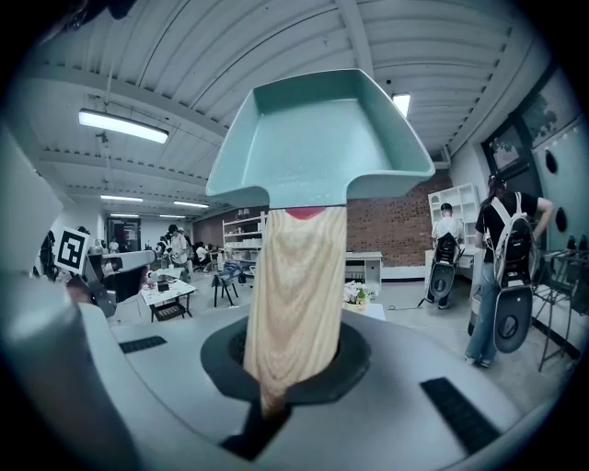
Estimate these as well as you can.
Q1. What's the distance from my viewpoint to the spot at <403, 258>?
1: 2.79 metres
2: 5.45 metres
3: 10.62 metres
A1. 1

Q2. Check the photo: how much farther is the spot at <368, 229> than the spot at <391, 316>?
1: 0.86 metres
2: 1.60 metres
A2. 2

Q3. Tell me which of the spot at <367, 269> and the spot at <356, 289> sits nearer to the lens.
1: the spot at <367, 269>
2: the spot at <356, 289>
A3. 2

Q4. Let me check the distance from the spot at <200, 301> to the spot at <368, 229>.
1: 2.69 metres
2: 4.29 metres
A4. 2

